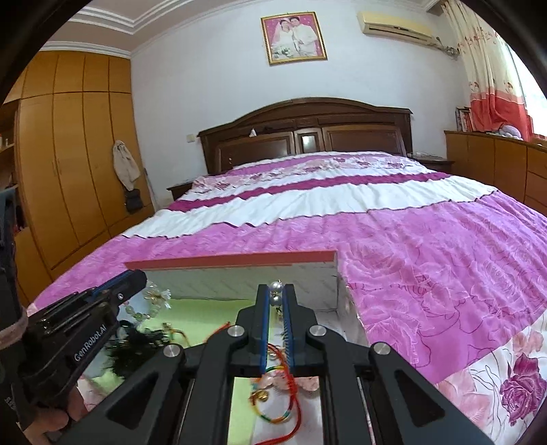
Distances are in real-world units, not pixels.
Query: Compute the norm of the vector from point (x=228, y=364) to point (x=356, y=103). Roughly is fine. Say it as you would aloud.
Result: Two hundred two centimetres.
Query: Point (x=228, y=364): more than 9.7 centimetres from the lens or not?
Result: Nope.
Query: Is point (x=443, y=297) out past 30 centimetres from the camera?
Result: Nope.
Query: Please tell me the depth of point (x=137, y=174) as seen from the camera. Roughly is fine. Say it as you would aloud.
Result: One hundred eighty-eight centimetres.
Query: Less than 56 centimetres between the lens and point (x=318, y=233)?
Result: Yep.
